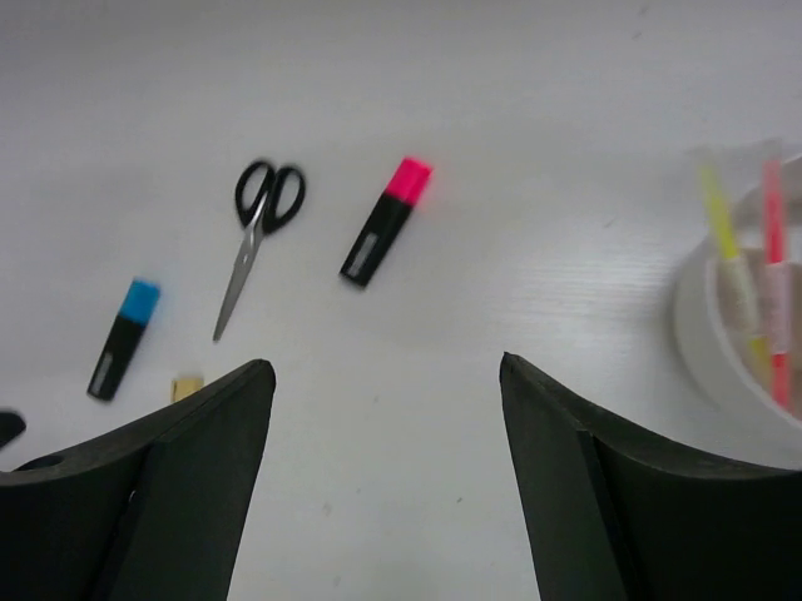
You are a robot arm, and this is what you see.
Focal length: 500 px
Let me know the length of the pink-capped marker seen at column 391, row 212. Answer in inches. Probably 4.1 in.
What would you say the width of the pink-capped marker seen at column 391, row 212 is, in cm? Probably around 2.6 cm.
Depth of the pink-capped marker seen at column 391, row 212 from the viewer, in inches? Maybe 14.6 in.
